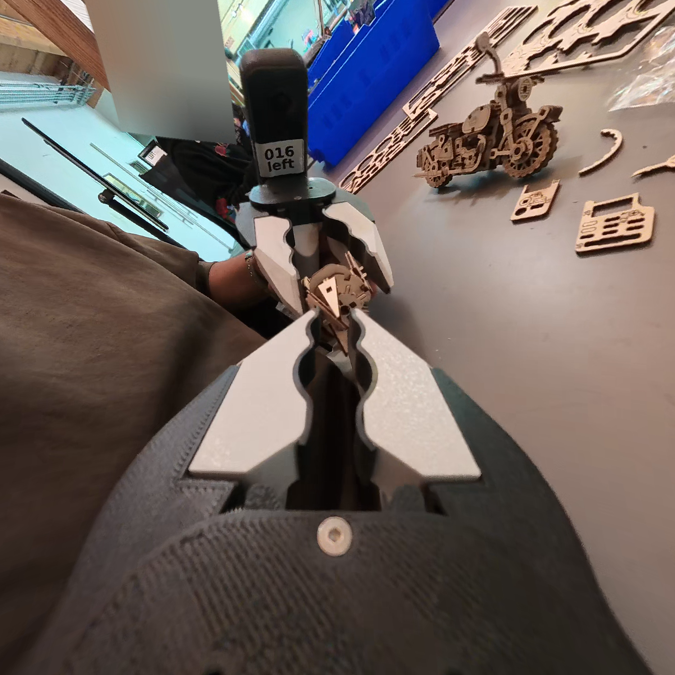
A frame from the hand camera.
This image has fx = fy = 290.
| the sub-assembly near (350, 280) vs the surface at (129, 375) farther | surface at (129, 375) |
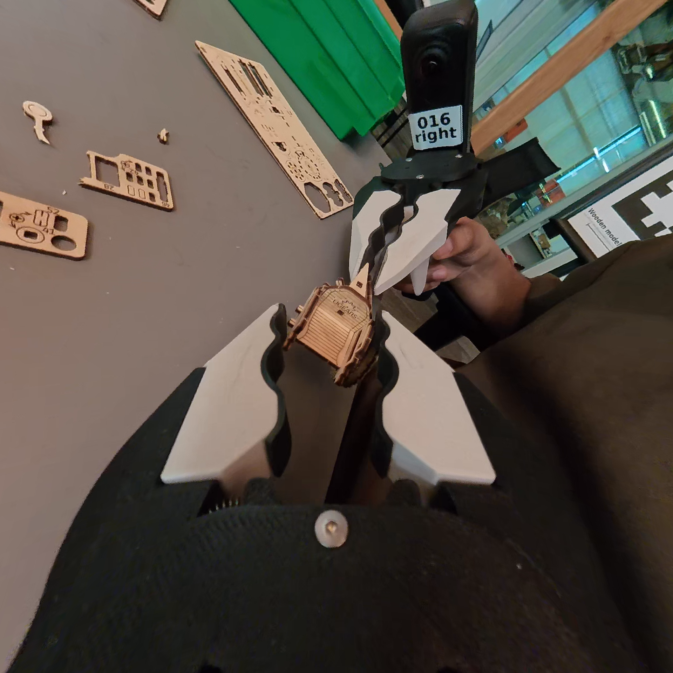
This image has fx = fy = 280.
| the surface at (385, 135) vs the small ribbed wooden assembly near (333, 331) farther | surface at (385, 135) |
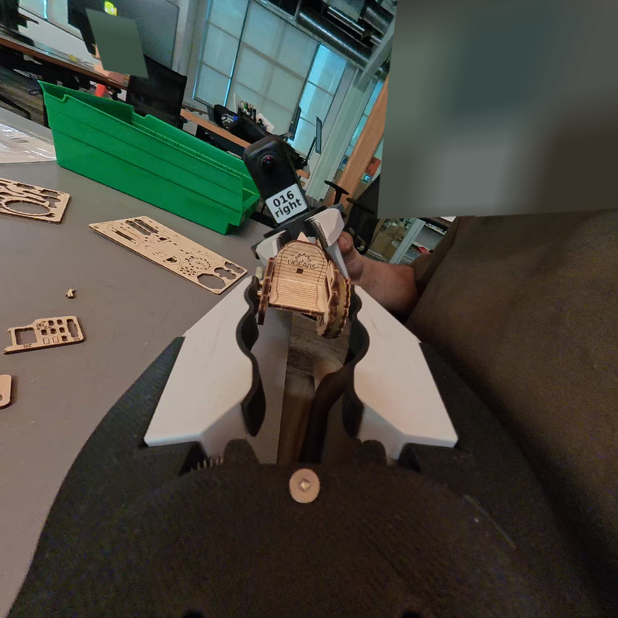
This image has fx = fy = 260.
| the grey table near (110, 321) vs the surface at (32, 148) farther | surface at (32, 148) |
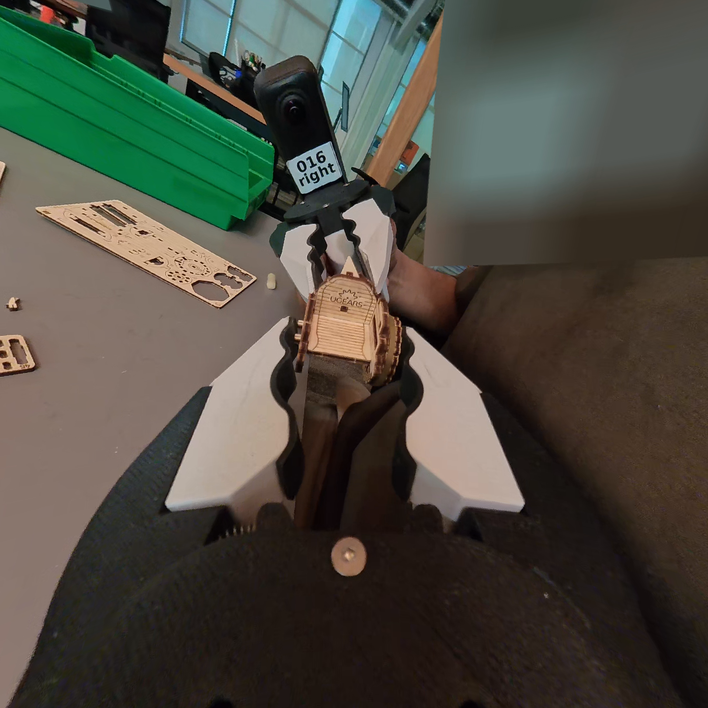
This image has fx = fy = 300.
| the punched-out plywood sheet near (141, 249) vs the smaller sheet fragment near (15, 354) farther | punched-out plywood sheet |
